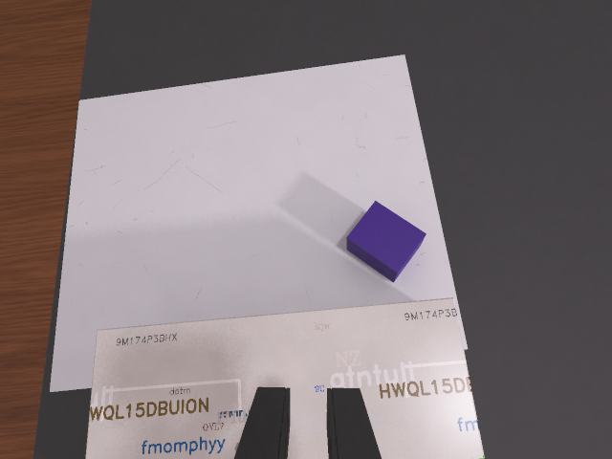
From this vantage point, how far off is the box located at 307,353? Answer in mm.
About 248 mm.
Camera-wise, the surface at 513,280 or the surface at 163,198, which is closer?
The surface at 513,280.
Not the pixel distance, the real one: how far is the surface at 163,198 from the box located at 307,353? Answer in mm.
About 185 mm.
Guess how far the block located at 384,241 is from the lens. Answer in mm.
About 297 mm.
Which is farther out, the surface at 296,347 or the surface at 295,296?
The surface at 295,296.
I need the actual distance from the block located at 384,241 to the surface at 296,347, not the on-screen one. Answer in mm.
About 96 mm.
